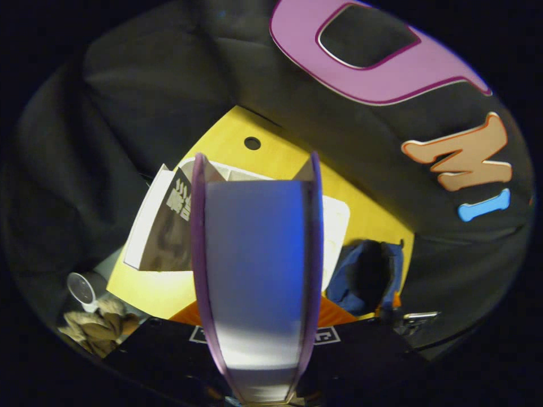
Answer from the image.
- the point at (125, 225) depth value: 61 cm.
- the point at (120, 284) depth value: 29 cm.
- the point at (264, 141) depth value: 58 cm.
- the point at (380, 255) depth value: 53 cm.
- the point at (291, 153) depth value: 60 cm.
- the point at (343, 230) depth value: 38 cm.
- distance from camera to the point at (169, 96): 38 cm.
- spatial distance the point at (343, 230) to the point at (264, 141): 41 cm.
